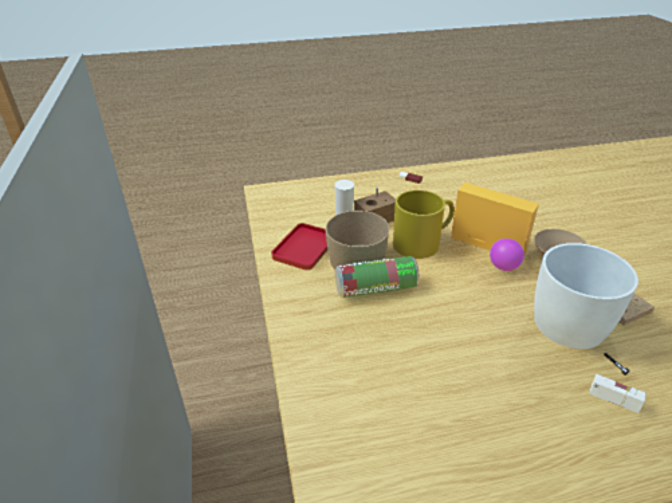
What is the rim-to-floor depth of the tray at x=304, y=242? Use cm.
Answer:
1.0 centimeters.
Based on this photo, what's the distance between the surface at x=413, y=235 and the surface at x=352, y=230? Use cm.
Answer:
11.9 centimeters.
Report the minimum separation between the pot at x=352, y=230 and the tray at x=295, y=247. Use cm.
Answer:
1.0 centimeters.
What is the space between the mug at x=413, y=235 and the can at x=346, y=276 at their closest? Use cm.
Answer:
4.7 centimeters.
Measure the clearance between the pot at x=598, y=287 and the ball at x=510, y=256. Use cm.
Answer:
6.8 centimeters.
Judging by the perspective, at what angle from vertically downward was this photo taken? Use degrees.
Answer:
53 deg.
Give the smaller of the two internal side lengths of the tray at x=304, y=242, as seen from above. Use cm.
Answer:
7.9 centimeters.
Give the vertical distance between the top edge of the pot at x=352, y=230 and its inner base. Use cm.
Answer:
6.9 centimeters.
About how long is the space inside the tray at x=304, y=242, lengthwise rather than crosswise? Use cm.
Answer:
11.0 centimeters.
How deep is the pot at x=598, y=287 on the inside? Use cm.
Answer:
10.7 centimeters.
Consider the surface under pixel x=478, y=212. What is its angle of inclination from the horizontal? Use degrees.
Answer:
90 deg.
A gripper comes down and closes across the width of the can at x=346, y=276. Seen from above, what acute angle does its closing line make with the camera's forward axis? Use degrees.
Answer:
12 deg.
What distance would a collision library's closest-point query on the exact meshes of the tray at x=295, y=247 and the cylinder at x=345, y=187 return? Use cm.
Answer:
3.7 centimeters.
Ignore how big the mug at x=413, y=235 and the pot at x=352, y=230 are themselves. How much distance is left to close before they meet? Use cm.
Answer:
2.3 centimeters.
